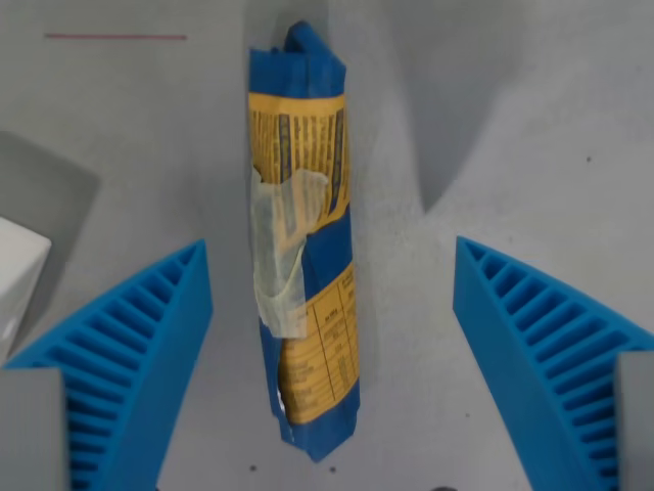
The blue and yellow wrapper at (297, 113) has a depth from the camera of 6.9 inches.
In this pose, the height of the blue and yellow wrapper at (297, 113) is 1.4 inches.
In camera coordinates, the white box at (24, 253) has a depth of 8.6 inches.
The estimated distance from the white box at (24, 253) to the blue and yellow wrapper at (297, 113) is 4.5 inches.
